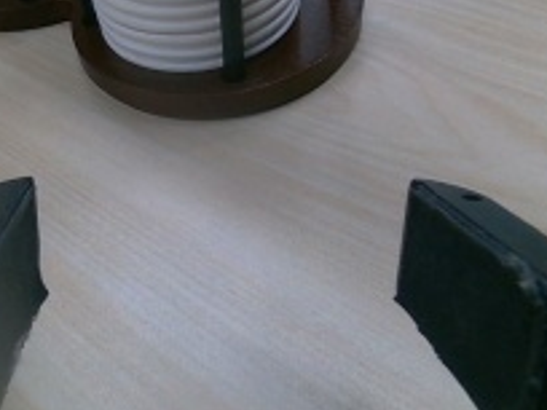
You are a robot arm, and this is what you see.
Input: What's the distance from my viewpoint to the spot at pixel (92, 210)? A rough figure will do.
Output: Approx. 169 millimetres.
Input: How much distance separates the camera from the spot at pixel (231, 215)? A rough figure will do.
Output: Approx. 168 millimetres.
Input: Estimate the distance between the camera and the spot at pixel (470, 223). A rough figure will do.
Output: Approx. 86 millimetres.
Input: whats closer to the camera the spot at pixel (49, 250) or the spot at pixel (213, 138)
Output: The spot at pixel (49, 250).
Input: What is the depth value of the spot at pixel (379, 205)? A rough figure will do.
Output: Approx. 170 millimetres.
Input: Has the spot at pixel (223, 164) got more than 74 millimetres of space between it and the camera? Write 1 for yes and 0 for no.
Output: 1
Input: Based on this photo, what's the distance between the spot at pixel (213, 138) and the spot at pixel (49, 250)? A rough figure will do.
Output: Approx. 62 millimetres.
